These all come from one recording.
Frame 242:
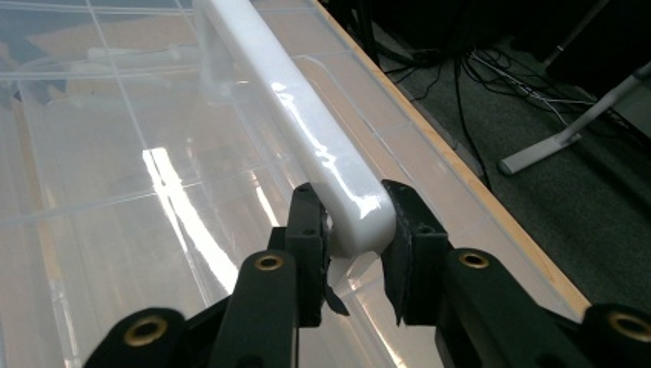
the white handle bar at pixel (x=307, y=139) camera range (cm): 9.7
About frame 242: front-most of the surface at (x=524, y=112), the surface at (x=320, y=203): surface at (x=320, y=203)
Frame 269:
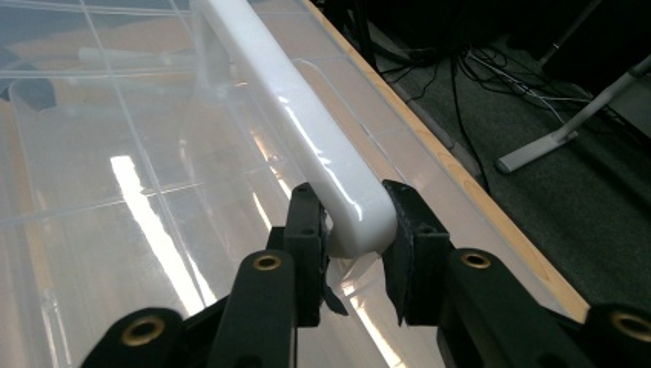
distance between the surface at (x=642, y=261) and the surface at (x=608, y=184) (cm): 33.3
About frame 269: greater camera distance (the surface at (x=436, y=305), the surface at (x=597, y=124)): surface at (x=597, y=124)
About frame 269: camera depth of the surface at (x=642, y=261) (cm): 121.2
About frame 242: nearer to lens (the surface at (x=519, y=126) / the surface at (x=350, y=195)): surface at (x=350, y=195)
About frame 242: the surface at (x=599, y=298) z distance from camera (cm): 110.9
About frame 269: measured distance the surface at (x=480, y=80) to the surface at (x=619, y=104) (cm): 55.1
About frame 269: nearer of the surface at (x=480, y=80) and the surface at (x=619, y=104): surface at (x=619, y=104)
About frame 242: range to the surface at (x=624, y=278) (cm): 116.4
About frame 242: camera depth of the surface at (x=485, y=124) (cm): 144.9
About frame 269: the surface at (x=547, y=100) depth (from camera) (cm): 160.0
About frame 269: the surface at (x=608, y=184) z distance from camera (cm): 138.9
